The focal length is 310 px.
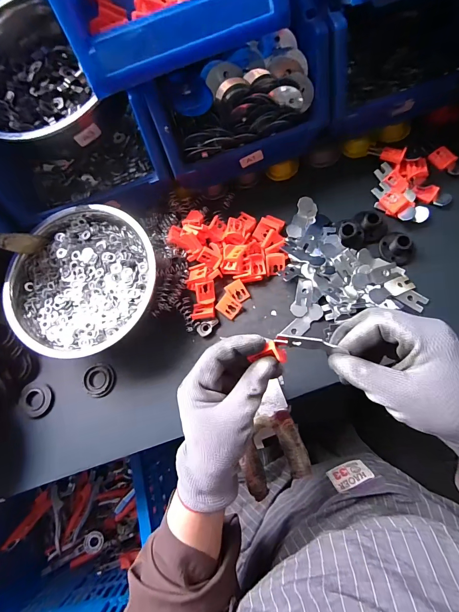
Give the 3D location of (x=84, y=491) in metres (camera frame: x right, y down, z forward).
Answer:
(-0.403, 0.516, 0.853)

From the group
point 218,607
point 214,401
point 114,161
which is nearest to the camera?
point 214,401

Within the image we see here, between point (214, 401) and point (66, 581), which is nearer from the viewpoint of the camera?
point (214, 401)

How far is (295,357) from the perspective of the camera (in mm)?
382

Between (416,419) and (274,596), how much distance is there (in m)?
0.191

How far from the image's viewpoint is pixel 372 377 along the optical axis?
0.230 m

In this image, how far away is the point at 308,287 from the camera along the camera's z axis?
39.2cm

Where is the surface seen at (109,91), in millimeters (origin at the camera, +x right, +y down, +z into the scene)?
(-112, -201, 286)

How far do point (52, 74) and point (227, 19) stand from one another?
0.860 ft

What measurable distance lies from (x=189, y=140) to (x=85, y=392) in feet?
1.148

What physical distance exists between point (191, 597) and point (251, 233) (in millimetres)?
387

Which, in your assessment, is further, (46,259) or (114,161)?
(114,161)

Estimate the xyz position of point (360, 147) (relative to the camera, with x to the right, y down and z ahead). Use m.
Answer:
(0.186, -0.226, 0.435)

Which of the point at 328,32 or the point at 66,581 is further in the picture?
the point at 66,581

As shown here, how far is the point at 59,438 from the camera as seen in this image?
1.322ft

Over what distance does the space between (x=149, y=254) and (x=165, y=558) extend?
302mm

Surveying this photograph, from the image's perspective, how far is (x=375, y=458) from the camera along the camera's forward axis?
0.456m

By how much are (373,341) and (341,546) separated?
0.182m

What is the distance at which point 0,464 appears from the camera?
0.406 meters

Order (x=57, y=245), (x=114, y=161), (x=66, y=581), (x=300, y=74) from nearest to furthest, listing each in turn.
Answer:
(x=300, y=74) < (x=57, y=245) < (x=114, y=161) < (x=66, y=581)

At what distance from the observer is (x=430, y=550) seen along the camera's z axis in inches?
9.63

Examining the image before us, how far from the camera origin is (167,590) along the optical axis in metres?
0.265

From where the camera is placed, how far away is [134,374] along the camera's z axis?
1.343 ft
